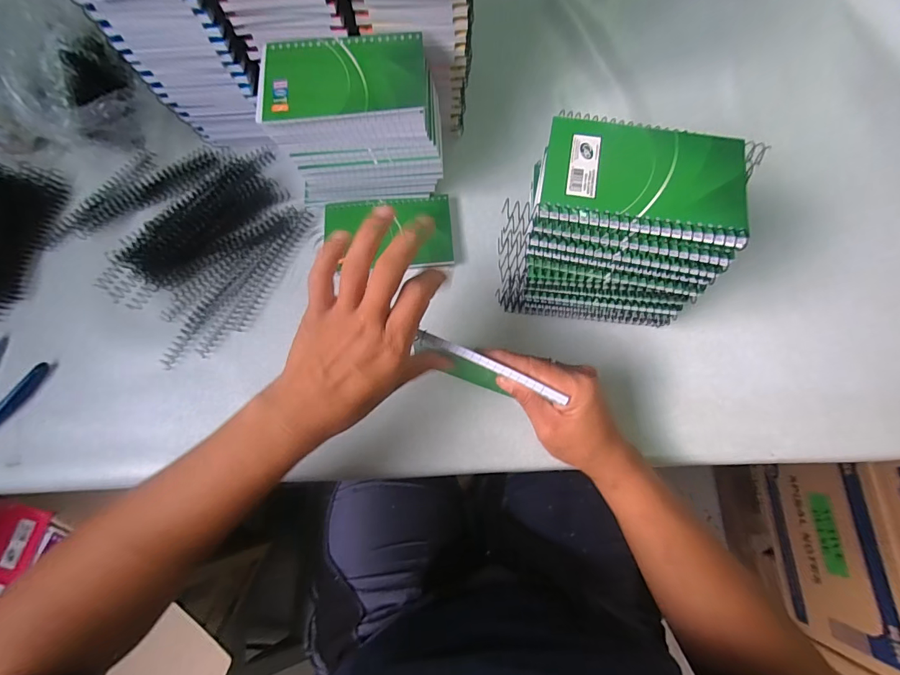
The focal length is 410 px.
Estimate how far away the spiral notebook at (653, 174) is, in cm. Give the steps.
Opposite edges: (540, 163), (747, 197)
Actual span ≈ 14.0 cm
Span in pixels = √((747 − 540)² + (197 − 163)²) = 210 px
Depth = focal length × actual span ÷ span in pixels = 410 × 14.0 ÷ 210 = 27.3 cm
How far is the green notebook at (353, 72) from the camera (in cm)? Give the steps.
Opposite edges: (261, 82), (429, 71)
Actual span ≈ 13.6 cm
Span in pixels = √((429 − 261)² + (82 − 71)²) = 168 px
Depth = focal length × actual span ÷ span in pixels = 410 × 13.6 ÷ 168 = 33.2 cm
